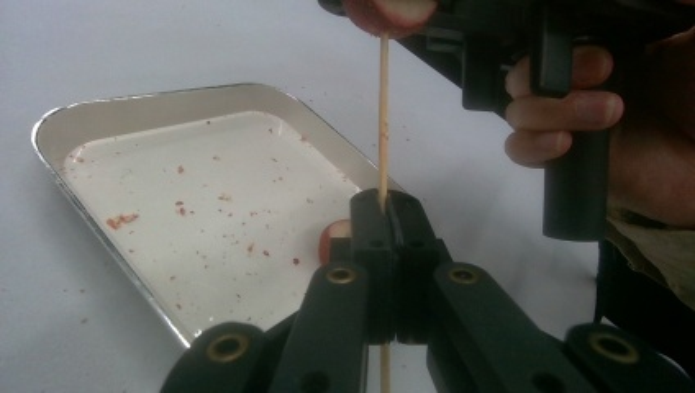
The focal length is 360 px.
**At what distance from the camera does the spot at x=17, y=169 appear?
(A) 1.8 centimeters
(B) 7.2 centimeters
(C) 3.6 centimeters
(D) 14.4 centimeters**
D

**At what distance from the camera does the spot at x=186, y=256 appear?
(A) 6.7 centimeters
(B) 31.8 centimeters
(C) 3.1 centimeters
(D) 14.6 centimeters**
D

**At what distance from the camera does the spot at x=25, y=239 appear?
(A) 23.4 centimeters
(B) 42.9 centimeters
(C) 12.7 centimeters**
C

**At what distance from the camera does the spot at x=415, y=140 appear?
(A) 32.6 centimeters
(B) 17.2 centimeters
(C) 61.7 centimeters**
A

